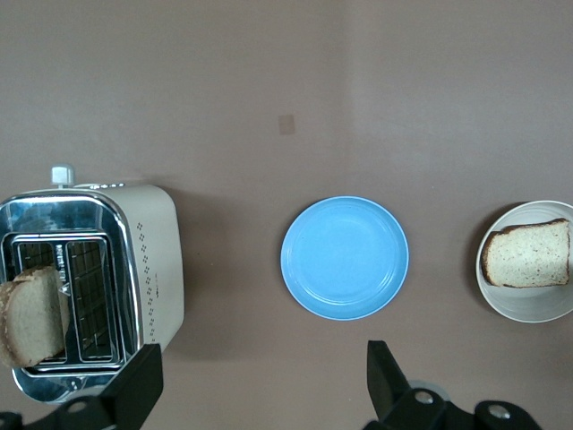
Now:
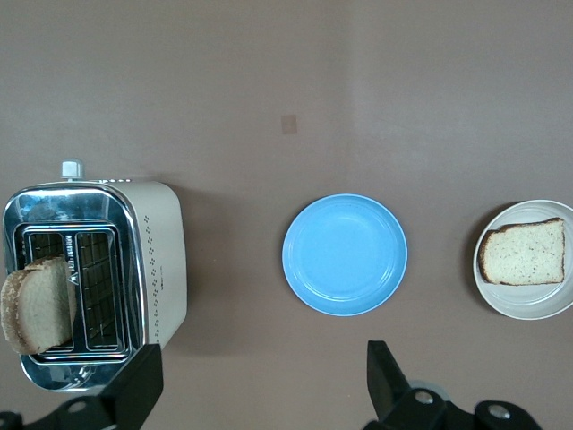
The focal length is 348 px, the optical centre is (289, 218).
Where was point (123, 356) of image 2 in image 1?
[117, 367]
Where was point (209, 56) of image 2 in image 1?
[203, 55]
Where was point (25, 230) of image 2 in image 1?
[14, 240]
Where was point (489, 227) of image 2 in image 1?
[492, 229]
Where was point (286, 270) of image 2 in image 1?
[284, 274]
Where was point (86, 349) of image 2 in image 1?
[79, 361]
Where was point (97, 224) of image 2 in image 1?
[88, 233]
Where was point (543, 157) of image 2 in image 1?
[548, 156]
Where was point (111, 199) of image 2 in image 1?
[102, 207]
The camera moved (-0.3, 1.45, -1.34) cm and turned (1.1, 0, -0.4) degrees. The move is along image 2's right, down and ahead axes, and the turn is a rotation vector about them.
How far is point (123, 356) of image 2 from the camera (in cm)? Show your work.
Match in image 1: (117, 367)
Lens distortion: small
Corrected for the turn = (117, 367) rotated by (-1.1, 0, 0.4) degrees = (114, 374)
Disparity in y = 374 - 356 = 18 px
Pixels from centre = 374 - 218 = 156 px
Depth = (focal length * move down - pixels from centre * move ahead) / disparity = (348 * 1.45 - 156 * (-1.34)) / 18 = (504.6 - (-209.04)) / 18 = 713.64 / 18 = 39.6 cm
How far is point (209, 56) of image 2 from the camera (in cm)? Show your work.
Match in image 1: (203, 55)
Lens distortion: small
Corrected for the turn = (203, 55) rotated by (-1.1, 0, 0.4) degrees = (205, 62)
Disparity in y = 62 - 56 = 6 px, too small to triangulate
Estimated depth ~ 53.3 cm
